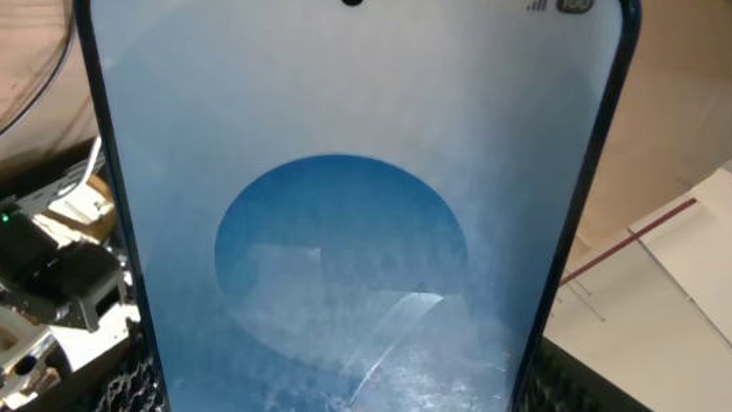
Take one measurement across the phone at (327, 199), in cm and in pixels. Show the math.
Actual size ≈ 7.9 cm
Opposite edges: (116, 199), (583, 199)
Size in the image = 583 − 116 = 467 px
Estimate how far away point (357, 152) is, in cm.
7.1
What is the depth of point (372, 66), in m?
0.066
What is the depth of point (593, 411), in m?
0.065
